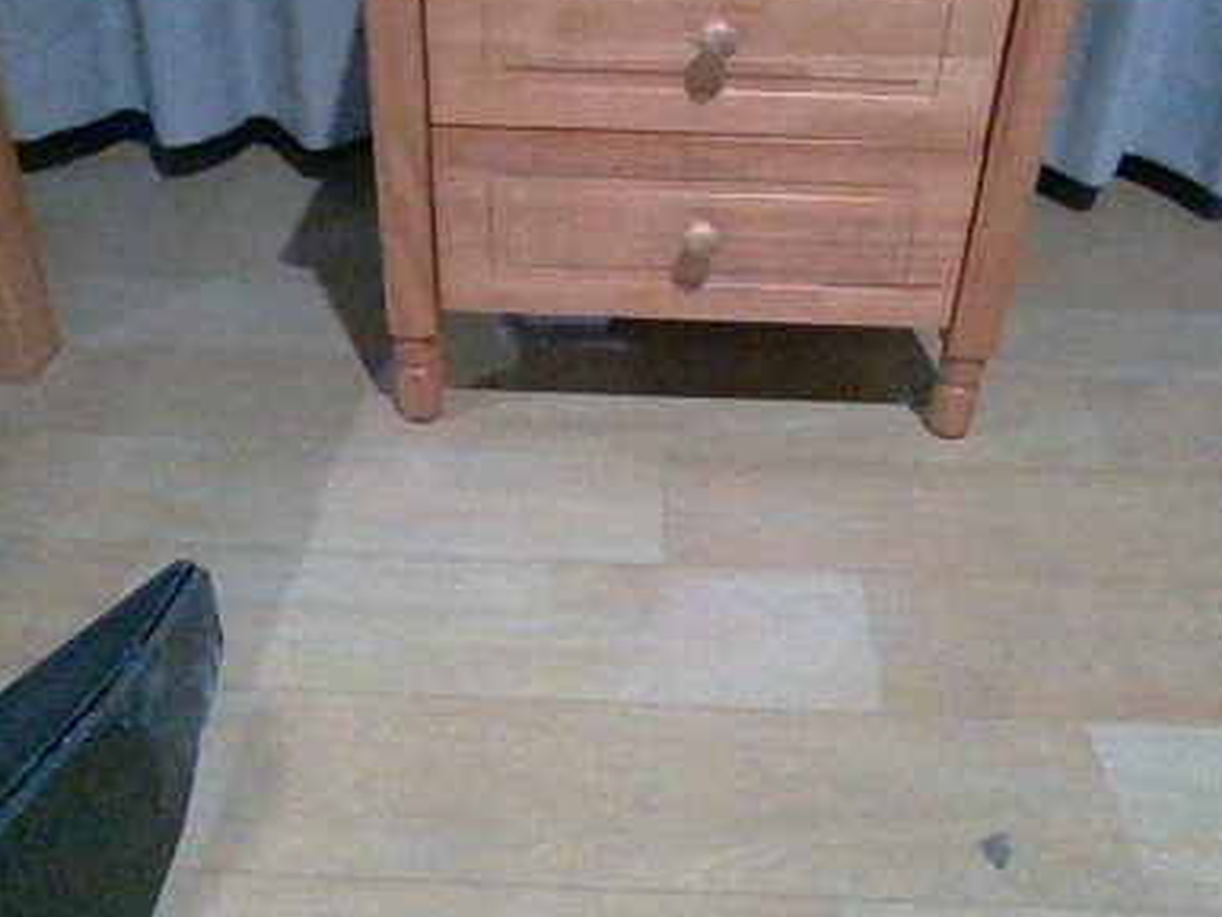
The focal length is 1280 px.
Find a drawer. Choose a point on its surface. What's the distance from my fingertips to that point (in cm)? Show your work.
Where the fingertips would meet: at (718, 620), depth ~ 10.2 cm
Drawer: at (568, 17), depth ~ 77.7 cm
Forward = object depth - fingertip depth = 77.7 - 10.2 = 67.5 cm
Right of the fingertips ~ -3.3 cm
Down from the fingertips ~ -22.6 cm
Straight-line distance = sqrt(forward**2 + right**2 + down**2) = sqrt(67.5**2 + (-3.3)**2 + (-22.6)**2) = 71.3 cm
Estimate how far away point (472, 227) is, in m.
0.849
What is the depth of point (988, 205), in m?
0.838
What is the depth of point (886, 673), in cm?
76.4
